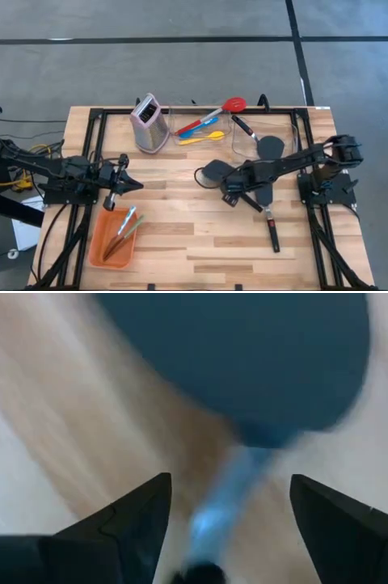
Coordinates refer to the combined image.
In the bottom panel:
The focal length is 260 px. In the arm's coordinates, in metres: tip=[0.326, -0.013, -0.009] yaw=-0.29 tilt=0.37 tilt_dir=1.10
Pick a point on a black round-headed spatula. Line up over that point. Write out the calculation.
Black round-headed spatula: pixel (255, 366)
Spot straight below the gripper: (231, 483)
Error right in the picture ~ 0.008 m
Error up in the picture ~ 0.049 m
Picture right, in the arm's axes = (cos(yaw), sin(yaw)) = (cos(-0.29), sin(-0.29)) = (0.958, -0.286)
Picture up, in the arm's axes = (-sin(yaw), cos(yaw)) = (0.286, 0.958)
Move = error right * picture right + error up * picture up = 0.008 * (0.958, -0.286) + 0.049 * (0.286, 0.958) = (0.022, 0.045) m
New position = tip + move = (0.326, -0.013) + (0.022, 0.045) = (0.348, 0.032) m
Length of the move = sqrt(0.022**2 + 0.045**2) = 0.050 m
Lined up to begin with (within 0.02 m)? 0.050 >= 0.02, so no
